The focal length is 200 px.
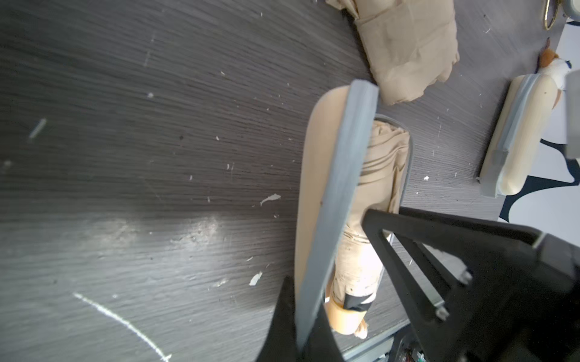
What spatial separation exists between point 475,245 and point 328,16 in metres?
0.147

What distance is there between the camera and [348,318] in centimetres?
15.0

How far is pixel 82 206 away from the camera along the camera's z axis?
9.3cm

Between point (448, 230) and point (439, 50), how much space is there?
111 mm

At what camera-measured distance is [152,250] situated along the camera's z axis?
0.367ft

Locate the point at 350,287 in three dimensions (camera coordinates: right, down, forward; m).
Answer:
(0.039, 0.077, 0.146)

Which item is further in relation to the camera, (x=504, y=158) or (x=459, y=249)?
(x=504, y=158)

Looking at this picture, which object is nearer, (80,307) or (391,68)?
(80,307)

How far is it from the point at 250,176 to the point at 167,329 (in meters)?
0.103

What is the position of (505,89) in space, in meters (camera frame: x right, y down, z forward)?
(0.337, -0.127, 0.325)

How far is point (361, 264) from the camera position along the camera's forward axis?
0.142 meters

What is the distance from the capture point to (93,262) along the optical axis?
0.100 metres

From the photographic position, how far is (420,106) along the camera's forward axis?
0.701 ft

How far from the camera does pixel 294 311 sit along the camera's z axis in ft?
0.223

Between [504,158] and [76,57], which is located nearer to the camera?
[76,57]

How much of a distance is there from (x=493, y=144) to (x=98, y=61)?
0.473m

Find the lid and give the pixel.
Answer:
(308,187)

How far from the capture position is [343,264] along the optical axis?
14.4 cm
